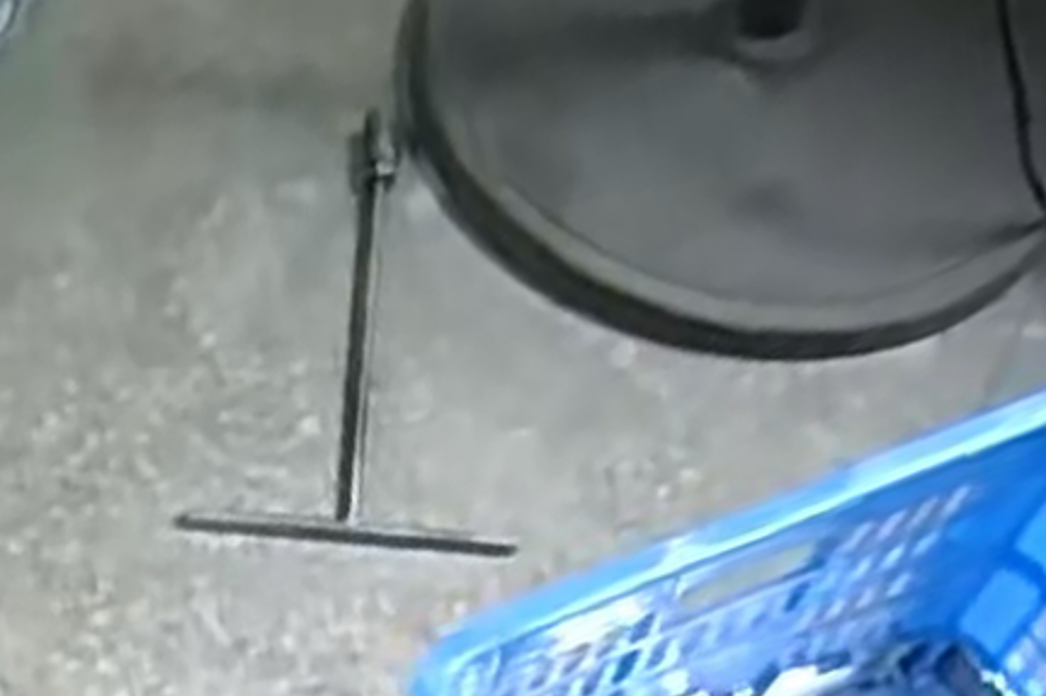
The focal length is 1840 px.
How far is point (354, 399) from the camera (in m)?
1.04
